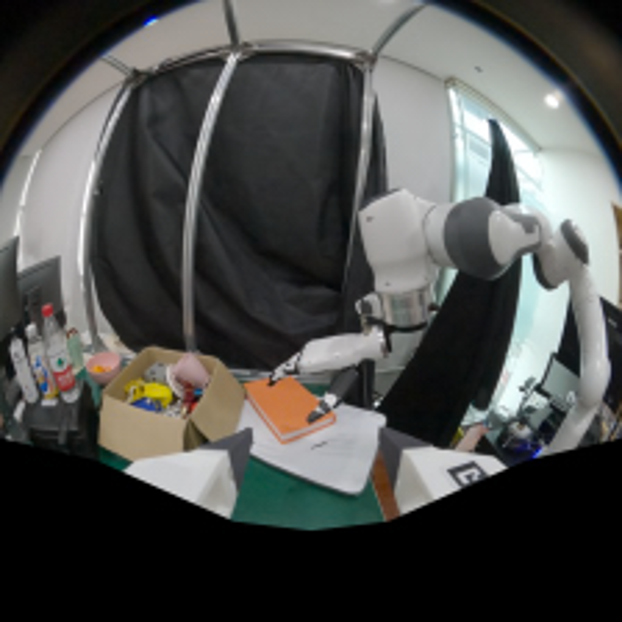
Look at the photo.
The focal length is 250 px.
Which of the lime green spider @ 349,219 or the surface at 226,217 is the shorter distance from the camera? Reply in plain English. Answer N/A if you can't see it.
N/A

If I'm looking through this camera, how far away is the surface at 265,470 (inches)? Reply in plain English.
Around 17.0 inches.

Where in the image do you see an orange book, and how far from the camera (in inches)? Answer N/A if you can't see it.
287,406, 23.3 inches

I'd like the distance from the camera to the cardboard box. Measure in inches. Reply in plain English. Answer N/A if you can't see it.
The cardboard box sits about 15.2 inches away.

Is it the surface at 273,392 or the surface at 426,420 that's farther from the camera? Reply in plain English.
The surface at 426,420 is the more distant one.

